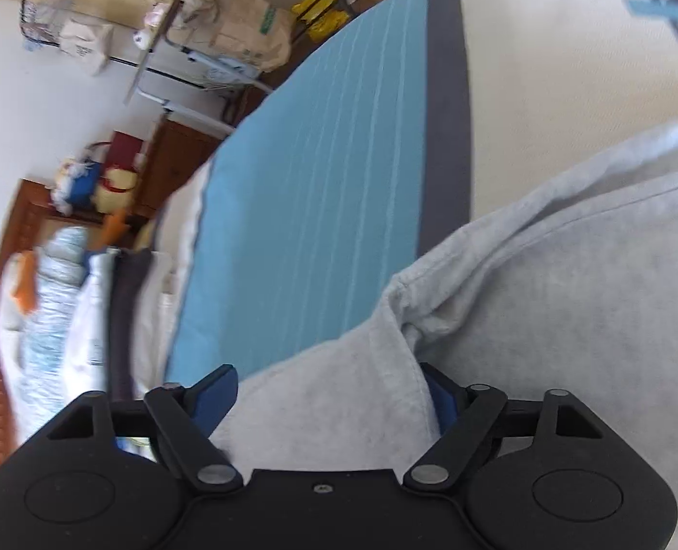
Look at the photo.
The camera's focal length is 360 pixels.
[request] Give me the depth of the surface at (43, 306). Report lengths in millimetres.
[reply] 697
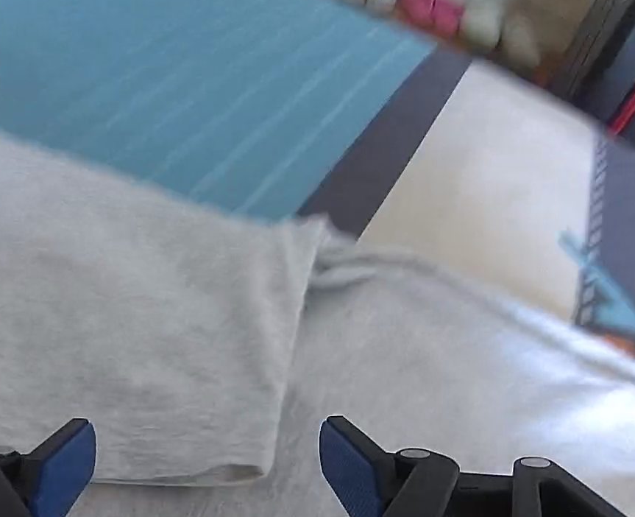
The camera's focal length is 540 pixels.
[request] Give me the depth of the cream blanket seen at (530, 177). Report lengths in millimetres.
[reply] 364
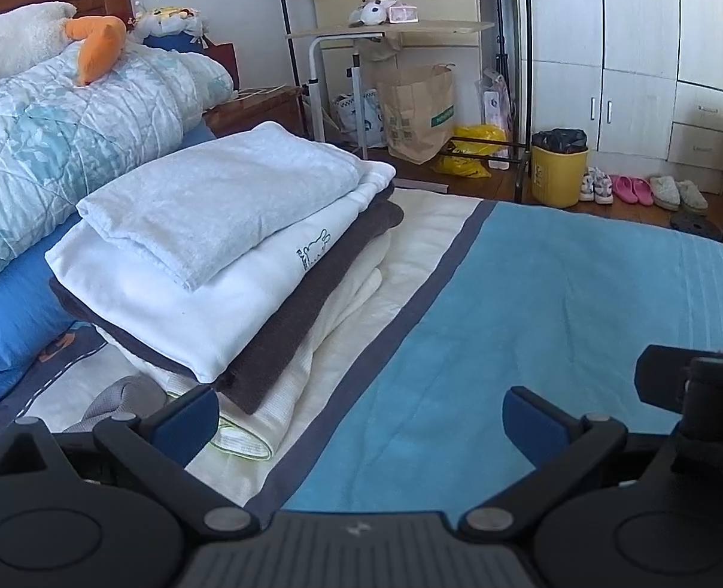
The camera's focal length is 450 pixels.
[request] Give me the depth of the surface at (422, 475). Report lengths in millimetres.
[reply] 354
